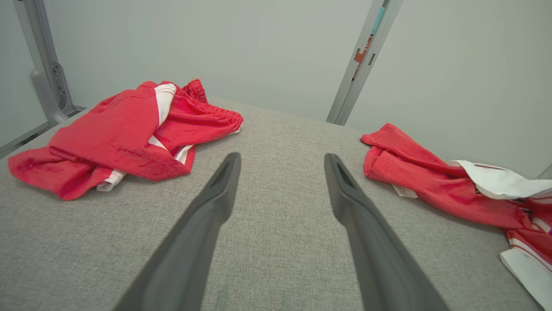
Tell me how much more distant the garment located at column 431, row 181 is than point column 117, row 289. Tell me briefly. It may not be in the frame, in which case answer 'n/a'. Just about 13.0 centimeters.
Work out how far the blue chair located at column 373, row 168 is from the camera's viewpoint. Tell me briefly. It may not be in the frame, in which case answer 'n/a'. n/a
